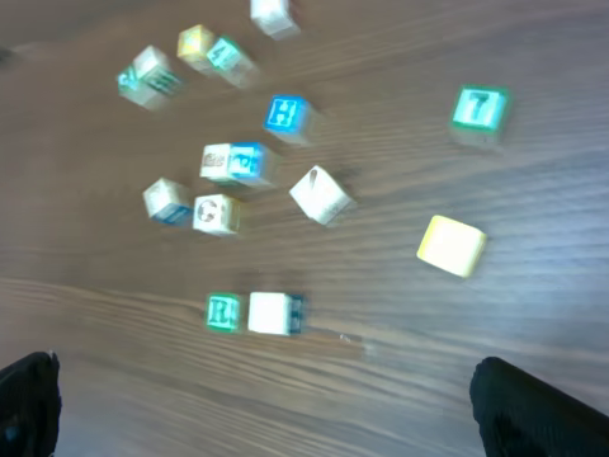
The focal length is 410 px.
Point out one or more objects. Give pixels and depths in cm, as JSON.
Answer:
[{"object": "plain yellow cube", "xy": [452, 244], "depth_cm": 25.9}]

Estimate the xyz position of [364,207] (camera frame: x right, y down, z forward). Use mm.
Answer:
(46, -16, 322)

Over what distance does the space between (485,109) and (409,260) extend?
110mm

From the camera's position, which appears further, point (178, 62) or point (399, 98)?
point (178, 62)

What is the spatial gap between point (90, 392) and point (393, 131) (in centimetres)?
39.7

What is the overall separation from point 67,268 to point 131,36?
0.996 ft

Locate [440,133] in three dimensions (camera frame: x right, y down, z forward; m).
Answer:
(0.099, -0.069, 0.307)

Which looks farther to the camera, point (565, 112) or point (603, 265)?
point (565, 112)

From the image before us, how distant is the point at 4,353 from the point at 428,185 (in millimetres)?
551

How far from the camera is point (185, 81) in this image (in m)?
0.444

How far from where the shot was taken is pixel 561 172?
0.878 feet

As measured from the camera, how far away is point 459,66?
30.9 centimetres

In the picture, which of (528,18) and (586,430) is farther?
(528,18)

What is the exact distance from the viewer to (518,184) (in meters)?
0.277

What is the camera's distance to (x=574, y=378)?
9.64 inches

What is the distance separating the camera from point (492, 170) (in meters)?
0.286

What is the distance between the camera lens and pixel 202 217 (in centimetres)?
35.5

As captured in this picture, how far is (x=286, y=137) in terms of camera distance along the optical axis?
0.347 metres
